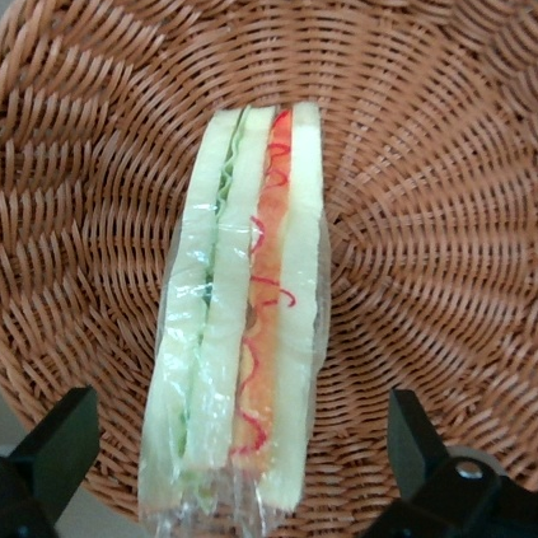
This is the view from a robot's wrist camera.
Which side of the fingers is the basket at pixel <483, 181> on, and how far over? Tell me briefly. 4.0 inches right, roughly.
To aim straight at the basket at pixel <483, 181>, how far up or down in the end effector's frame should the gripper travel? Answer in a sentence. That's 2.7 inches up, gripper frame.
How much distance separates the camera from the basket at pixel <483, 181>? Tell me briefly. 8.7 inches.
